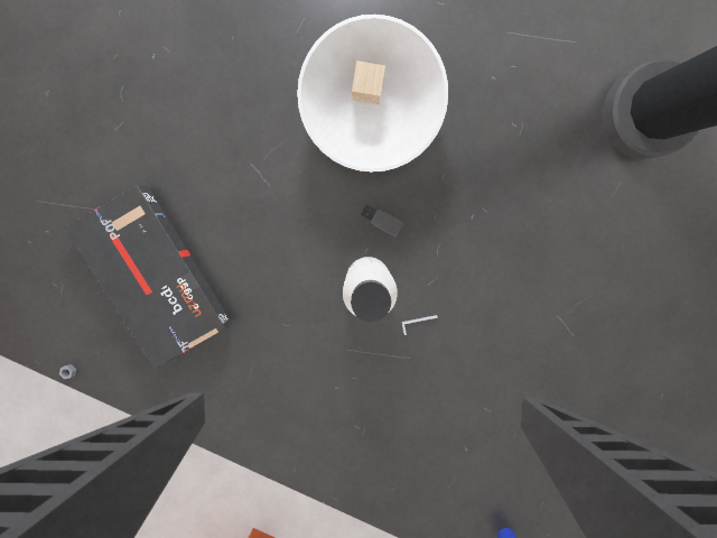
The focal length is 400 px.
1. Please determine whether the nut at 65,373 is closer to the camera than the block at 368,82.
no
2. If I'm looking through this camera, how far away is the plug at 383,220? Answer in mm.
404 mm
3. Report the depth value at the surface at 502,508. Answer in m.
0.448 m
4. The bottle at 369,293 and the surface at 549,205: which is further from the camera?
the surface at 549,205
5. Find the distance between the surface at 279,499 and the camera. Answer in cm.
137.8 cm
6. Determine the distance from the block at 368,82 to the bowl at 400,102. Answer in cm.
4.5 cm
